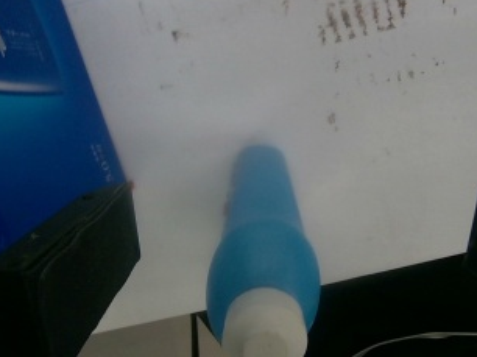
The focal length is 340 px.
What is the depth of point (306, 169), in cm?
30.4
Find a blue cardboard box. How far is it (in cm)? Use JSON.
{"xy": [27, 155], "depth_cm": 18.6}
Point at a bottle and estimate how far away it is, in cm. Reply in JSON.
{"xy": [262, 279], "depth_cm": 13.7}
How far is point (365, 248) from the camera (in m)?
0.329
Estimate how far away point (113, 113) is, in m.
0.284
